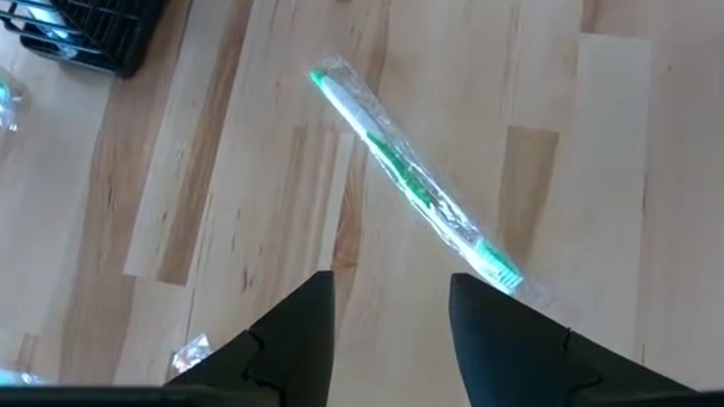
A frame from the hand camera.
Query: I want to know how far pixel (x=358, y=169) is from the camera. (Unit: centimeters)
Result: Estimated at 28.8 centimeters.
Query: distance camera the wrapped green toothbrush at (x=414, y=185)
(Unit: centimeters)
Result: I'd say 27.9 centimeters.
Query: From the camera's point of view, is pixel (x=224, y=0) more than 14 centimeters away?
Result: Yes
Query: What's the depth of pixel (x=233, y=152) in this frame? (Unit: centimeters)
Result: 29.6 centimeters, roughly.
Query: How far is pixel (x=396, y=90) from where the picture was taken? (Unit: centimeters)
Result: That's 29.8 centimeters.
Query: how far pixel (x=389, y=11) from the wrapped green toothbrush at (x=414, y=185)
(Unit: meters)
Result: Roughly 0.123 meters in a straight line.
